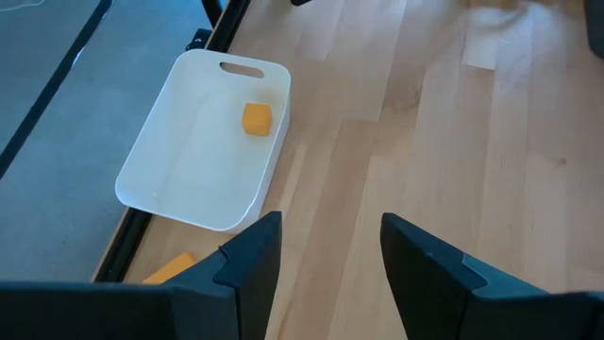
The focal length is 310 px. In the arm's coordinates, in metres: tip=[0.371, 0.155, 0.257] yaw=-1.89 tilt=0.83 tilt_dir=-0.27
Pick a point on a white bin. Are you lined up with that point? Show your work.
White bin: at (166, 175)
Spot straight below the gripper: (327, 298)
Gap right in the image ~ -0.201 m
Gap up in the image ~ 0.145 m
Image right, in the arm's axes = (cos(yaw), sin(yaw)) = (cos(-1.89), sin(-1.89)) = (-0.314, -0.949)
Image up, in the arm's axes = (-sin(yaw), cos(yaw)) = (0.949, -0.314)
Move = gap right * image right + gap up * image up = -0.201 * (-0.314, -0.949) + 0.145 * (0.949, -0.314) = (0.201, 0.145) m
Goal = tip + move = (0.371, 0.155) + (0.201, 0.145) = (0.572, 0.300) m
Distance to move = sqrt(0.201**2 + 0.145**2) = 0.248 m
Lined up (within 0.02 m)? 0.248 >= 0.02, so no
